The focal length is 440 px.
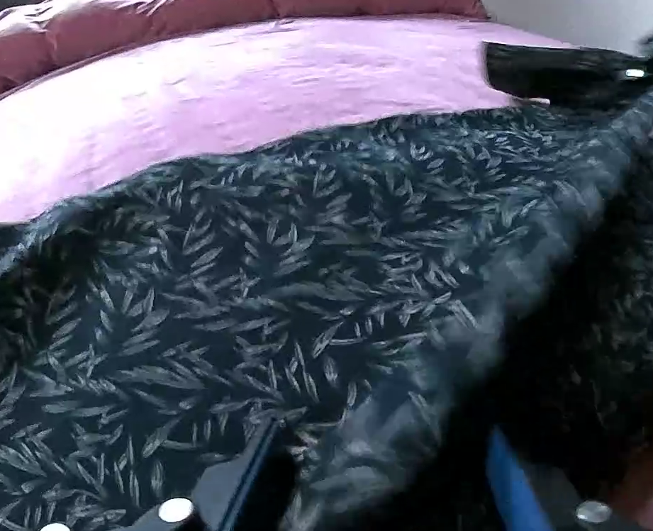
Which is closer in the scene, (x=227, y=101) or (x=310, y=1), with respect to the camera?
(x=227, y=101)

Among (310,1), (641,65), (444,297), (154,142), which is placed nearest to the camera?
(444,297)

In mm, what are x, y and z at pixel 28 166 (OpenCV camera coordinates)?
(-259, -94, 308)

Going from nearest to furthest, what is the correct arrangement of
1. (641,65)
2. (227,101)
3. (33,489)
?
1. (33,489)
2. (641,65)
3. (227,101)

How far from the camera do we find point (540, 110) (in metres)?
0.296

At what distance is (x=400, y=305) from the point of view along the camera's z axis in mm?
155

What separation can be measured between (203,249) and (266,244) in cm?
2.7

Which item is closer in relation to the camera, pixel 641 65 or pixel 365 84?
pixel 641 65

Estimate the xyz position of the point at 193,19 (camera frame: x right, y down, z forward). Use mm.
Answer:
(-320, -573, 866)

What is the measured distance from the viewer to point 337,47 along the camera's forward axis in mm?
590

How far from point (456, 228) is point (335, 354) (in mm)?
86

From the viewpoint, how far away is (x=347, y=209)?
0.193m

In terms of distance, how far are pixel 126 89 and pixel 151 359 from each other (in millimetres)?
457

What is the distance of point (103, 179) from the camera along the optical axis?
263 mm

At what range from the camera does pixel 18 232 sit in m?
0.177

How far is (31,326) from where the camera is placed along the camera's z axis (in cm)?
14.8

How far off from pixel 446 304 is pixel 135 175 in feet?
0.537

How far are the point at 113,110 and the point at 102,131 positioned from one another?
0.067 meters

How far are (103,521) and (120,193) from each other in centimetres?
14.6

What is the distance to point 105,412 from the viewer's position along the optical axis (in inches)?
4.79

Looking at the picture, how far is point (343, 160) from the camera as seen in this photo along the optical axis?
0.221 meters

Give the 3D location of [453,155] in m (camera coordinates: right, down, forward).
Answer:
(0.069, -0.063, 0.233)
